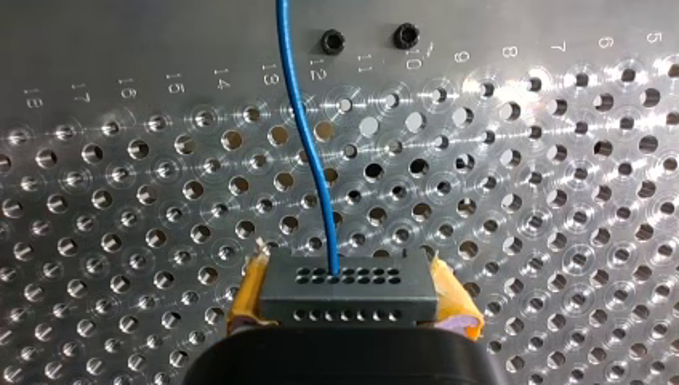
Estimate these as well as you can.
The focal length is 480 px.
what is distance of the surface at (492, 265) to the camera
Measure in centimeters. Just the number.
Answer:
22.4
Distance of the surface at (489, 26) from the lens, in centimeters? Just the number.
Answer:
19.9
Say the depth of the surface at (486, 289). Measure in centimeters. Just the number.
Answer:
22.5
